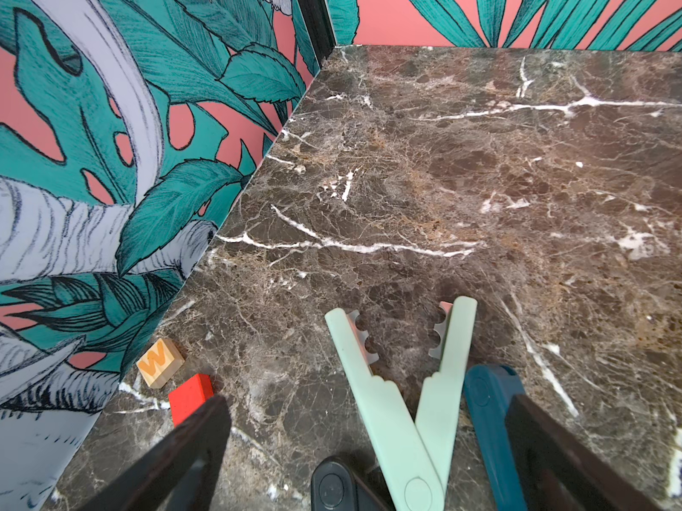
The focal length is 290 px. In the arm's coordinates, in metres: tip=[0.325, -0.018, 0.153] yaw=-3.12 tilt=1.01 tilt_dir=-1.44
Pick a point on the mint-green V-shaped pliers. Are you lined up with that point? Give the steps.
Mint-green V-shaped pliers: pixel (413, 446)
Where the gripper would land, going straight down: (394, 419)
Error right in the picture ≈ 0.011 m
Error up in the picture ≈ -0.013 m
Picture right, in the arm's axes = (cos(yaw), sin(yaw)) = (cos(-3.12), sin(-3.12)) = (-1.000, -0.022)
Picture up, in the arm's axes = (-sin(yaw), cos(yaw)) = (0.022, -1.000)
Move = error right × picture right + error up × picture up = 0.011 × (-1.000, -0.022) + (-0.013) × (0.022, -1.000) = (-0.011, 0.013) m
Target = tip + move = (0.325, -0.018) + (-0.011, 0.013) = (0.314, -0.005) m
Length of the move = √((-0.011)² + 0.013²) = 0.017 m
Lined up (within 0.02 m)? 0.017 < 0.02, so yes
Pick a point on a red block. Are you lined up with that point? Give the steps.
Red block: pixel (195, 391)
Where the gripper would land, going straight down: (394, 419)
Error right in the picture ≈ -0.169 m
Error up in the picture ≈ 0.021 m
Picture right, in the arm's axes = (cos(yaw), sin(yaw)) = (cos(-3.12), sin(-3.12)) = (-1.000, -0.022)
Picture up, in the arm's axes = (-sin(yaw), cos(yaw)) = (0.022, -1.000)
Move = error right × picture right + error up × picture up = -0.169 × (-1.000, -0.022) + 0.021 × (0.022, -1.000) = (0.169, -0.017) m
Target = tip + move = (0.325, -0.018) + (0.169, -0.017) = (0.494, -0.035) m
Length of the move = √(0.169² + (-0.017)²) = 0.170 m
Lined up (within 0.02 m)? 0.170 ≥ 0.02, so no
